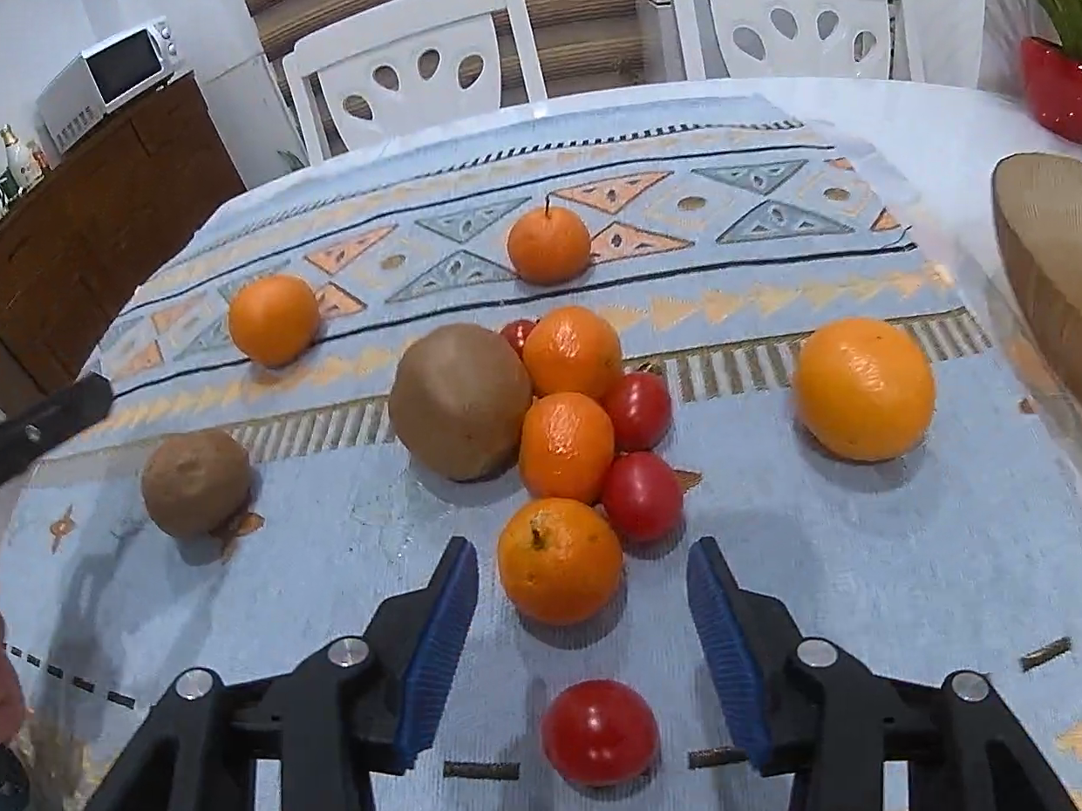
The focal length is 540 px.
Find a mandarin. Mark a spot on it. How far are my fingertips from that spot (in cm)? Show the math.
Where the fingertips would meet: pixel (583, 565), depth ≈ 12.9 cm
Mandarin: pixel (561, 572), depth ≈ 15.6 cm
Forward = object depth - fingertip depth = 15.6 - 12.9 = 2.7 cm
Right of the fingertips ≈ -0.6 cm
Down from the fingertips ≈ 1.0 cm
Total distance = √(forward² + right² + down²) = √(2.7² + (-0.6)² + 1.0²) = 2.9 cm
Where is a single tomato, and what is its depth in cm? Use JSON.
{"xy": [598, 732], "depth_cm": 12.6}
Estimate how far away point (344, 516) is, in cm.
22.0
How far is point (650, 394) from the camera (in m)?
0.21
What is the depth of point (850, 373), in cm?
17.1
